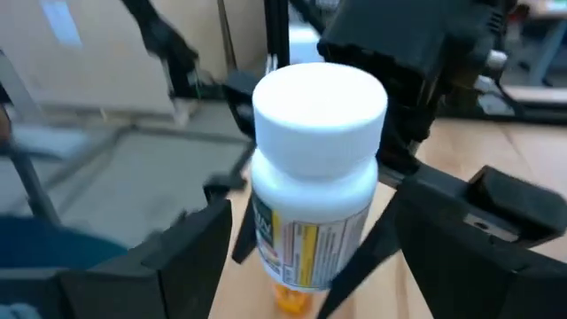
A scanner reads this picture one horizontal line at a time, beginning with the bottom line. Which of the cap at 298,110 or the white bottle at 331,165 does it reach first? Answer: The white bottle
If objects were handed over in order from the top of the image to the bottom, which of the cap at 298,110 or the white bottle at 331,165 would be handed over first? Answer: The cap
